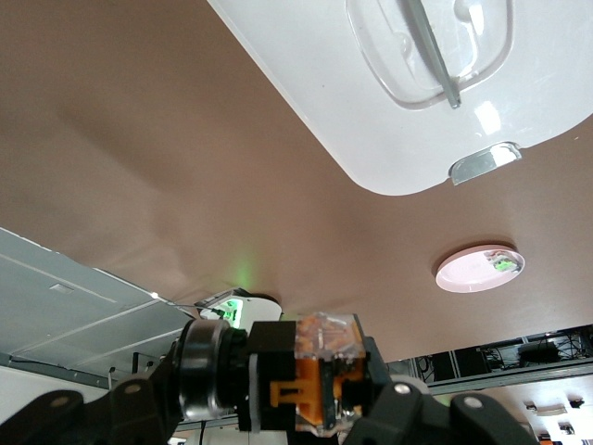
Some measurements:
Question: Depth reading at the surface at 213,337 in inches? Format: JSON
Answer: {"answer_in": 5.1}

Question: dist the surface at 162,67 to the surface at 340,36 in inches? Format: JSON
Answer: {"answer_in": 10.4}

Question: Taking the surface at 193,86 as the reference, how far behind it is the surface at 247,145 in depth in inches? Format: JSON
Answer: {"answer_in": 2.9}

Question: How far away from the viewer does the surface at 162,67 sit in inches? Format: JSON
Answer: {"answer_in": 16.7}

Question: Range to the surface at 403,245 in inches? Format: JSON
Answer: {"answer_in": 28.6}

Question: Is the surface at 462,199 at less than 10 inches from the camera? Format: JSON
Answer: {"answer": false}

Question: Tell me the distance from the camera to the surface at 340,36. (Unit: inches) Format: JSON
Answer: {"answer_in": 9.9}

Question: What distance is there between the surface at 247,145 and the surface at 403,245 in inches? Format: JSON
Answer: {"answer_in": 15.1}

